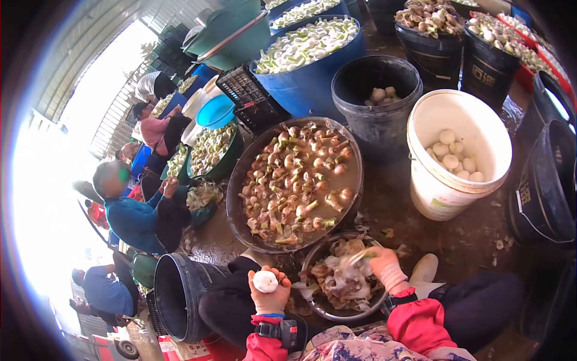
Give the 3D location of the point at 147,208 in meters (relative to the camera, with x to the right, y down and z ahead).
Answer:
(-0.943, 0.134, 0.810)

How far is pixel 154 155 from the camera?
67.19 inches

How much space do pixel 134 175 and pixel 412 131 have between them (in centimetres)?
277.2

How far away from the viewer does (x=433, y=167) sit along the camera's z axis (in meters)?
0.343

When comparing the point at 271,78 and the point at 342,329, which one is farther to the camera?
the point at 271,78

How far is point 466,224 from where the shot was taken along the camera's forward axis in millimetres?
517

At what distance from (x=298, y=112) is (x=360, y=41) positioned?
0.491m

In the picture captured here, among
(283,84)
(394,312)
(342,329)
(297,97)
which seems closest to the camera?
(394,312)

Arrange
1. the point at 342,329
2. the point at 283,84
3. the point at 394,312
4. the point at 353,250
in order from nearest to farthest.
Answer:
the point at 394,312 → the point at 342,329 → the point at 353,250 → the point at 283,84

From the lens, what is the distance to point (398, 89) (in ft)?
2.075

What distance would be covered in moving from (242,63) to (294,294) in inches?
49.63

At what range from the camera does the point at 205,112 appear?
1201 mm

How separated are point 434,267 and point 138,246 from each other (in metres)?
1.785

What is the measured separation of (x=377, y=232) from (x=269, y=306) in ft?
1.588

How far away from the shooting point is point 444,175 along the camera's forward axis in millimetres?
322

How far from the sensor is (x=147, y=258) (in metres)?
1.075

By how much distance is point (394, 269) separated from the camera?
1.178 feet

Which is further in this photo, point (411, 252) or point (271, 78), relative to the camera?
point (271, 78)

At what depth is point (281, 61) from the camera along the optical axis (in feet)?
2.294

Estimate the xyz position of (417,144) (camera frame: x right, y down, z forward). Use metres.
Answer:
(0.260, -0.096, 0.370)

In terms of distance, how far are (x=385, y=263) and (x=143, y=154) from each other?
2689 mm

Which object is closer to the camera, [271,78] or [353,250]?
[353,250]

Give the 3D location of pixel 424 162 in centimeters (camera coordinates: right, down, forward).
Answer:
(27.0, -5.3, 35.9)
